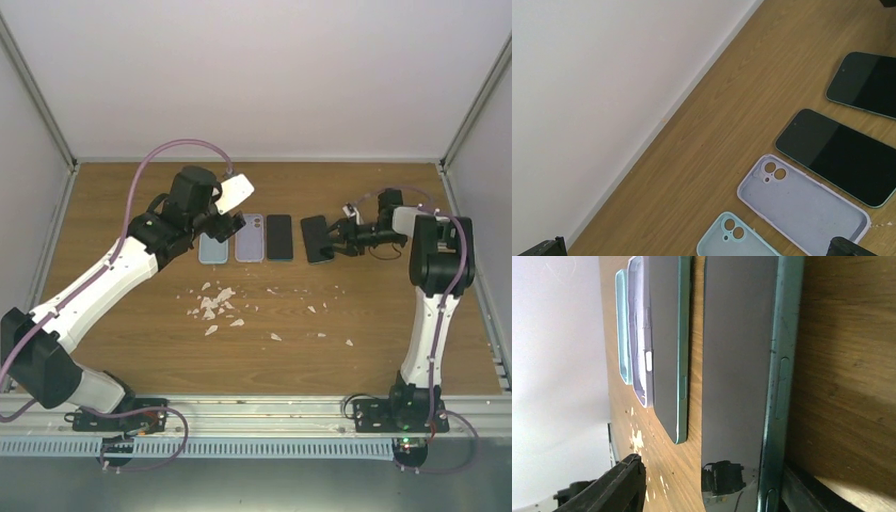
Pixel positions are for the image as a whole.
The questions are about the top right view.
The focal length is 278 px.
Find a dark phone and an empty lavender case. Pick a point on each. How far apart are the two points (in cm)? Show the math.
Dark phone: pixel (843, 155), depth ≈ 33.1 cm
Empty lavender case: pixel (802, 209), depth ≈ 33.5 cm
Difference across the image ≈ 8.1 cm
Depth difference = 33.5 − 33.1 = 0.4 cm
Distance = √(difference across the image² + depth difference²) = √(8.1² + 0.4²) = 8.1 cm
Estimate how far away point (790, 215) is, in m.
0.34
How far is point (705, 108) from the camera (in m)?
0.49
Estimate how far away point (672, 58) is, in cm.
50.2
